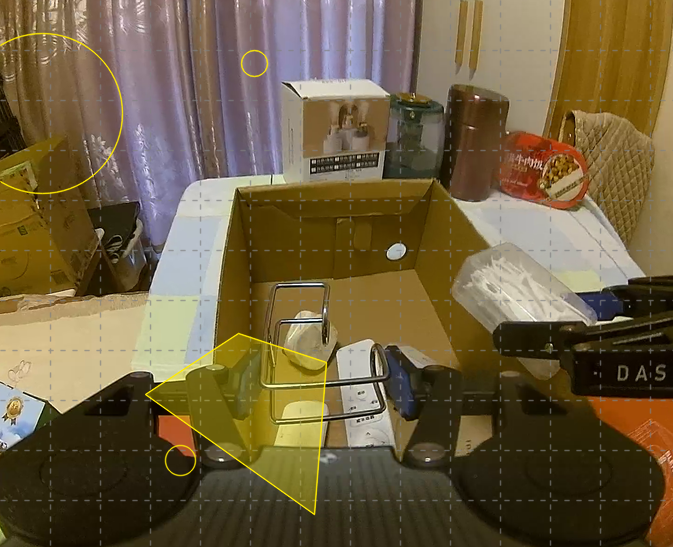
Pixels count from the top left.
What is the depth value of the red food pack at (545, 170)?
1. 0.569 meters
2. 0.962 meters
1
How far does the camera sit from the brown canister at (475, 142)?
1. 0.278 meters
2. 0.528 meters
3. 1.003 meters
2
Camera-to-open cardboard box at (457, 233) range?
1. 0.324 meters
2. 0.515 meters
1
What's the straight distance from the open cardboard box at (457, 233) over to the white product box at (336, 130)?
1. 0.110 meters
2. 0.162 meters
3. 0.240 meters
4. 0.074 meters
3
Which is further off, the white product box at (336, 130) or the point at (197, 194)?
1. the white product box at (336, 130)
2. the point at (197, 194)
2
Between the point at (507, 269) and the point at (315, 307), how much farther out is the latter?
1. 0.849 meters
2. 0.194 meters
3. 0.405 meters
2
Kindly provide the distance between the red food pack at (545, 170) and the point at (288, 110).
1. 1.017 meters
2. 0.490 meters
2
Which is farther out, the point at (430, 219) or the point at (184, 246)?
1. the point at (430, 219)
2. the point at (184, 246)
2
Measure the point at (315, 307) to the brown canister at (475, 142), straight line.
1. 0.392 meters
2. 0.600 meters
1
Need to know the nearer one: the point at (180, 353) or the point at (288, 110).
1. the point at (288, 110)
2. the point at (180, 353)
2
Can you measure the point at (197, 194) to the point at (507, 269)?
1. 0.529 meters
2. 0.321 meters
1
